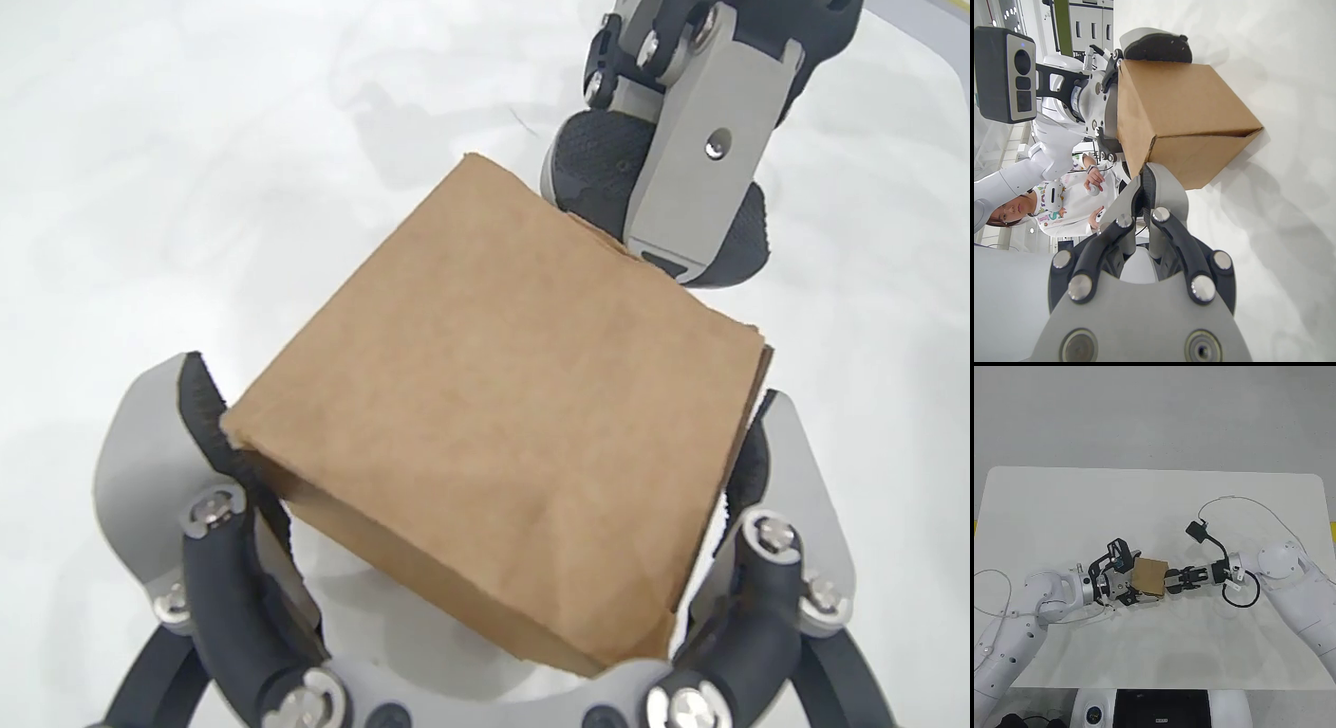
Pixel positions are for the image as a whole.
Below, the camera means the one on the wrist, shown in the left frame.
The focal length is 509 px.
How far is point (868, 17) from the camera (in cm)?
40.4
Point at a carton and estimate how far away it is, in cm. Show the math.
Location: (513, 400)
Edge pixels: (331, 298), (702, 536)
Span in the image = √((702 − 331)² + (536 − 298)²) = 441 px
True span ≈ 8.1 cm
Depth = focal length × true span ÷ span in the image = 509 × 8.1 ÷ 441 = 9.3 cm
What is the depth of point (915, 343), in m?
0.245
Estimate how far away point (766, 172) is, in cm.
27.3
